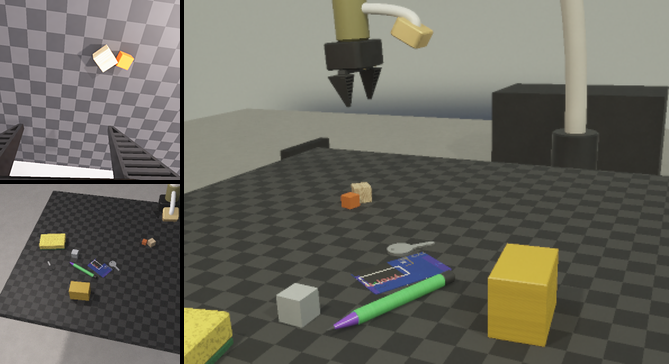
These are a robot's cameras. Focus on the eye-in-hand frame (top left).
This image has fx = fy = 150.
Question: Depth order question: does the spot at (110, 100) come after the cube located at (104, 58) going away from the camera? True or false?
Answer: true

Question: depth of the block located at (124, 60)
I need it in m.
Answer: roughly 0.204 meters

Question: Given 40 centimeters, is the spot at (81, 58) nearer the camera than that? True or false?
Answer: true

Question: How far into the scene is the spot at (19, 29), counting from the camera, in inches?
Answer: roughly 7.7 inches

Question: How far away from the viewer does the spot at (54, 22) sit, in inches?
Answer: roughly 7.6 inches

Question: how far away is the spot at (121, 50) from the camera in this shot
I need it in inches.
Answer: roughly 8.5 inches

